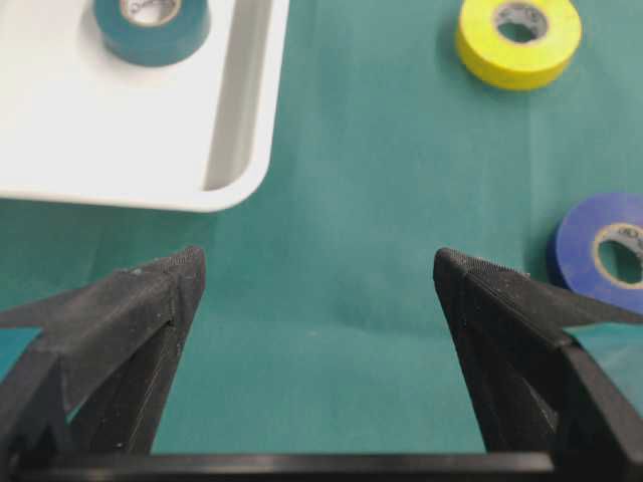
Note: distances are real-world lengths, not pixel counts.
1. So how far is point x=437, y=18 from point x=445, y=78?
0.047 m
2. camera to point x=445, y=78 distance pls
0.399 m
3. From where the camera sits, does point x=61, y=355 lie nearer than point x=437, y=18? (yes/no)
Yes
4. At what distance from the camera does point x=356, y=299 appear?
0.345 m
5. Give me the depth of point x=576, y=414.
0.094 m
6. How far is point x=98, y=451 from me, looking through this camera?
0.121 m
